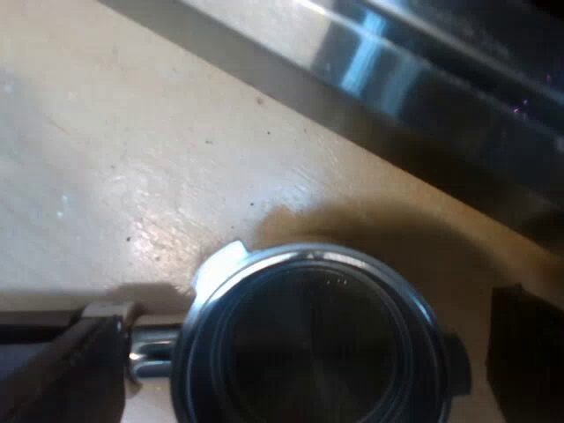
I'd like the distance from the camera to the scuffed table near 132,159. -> approximately 15.4 cm
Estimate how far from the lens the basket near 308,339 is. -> approximately 12.5 cm
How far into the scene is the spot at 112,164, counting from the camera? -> approximately 15.5 cm
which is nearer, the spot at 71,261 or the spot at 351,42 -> the spot at 351,42
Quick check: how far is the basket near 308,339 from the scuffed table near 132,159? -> approximately 7.3 cm
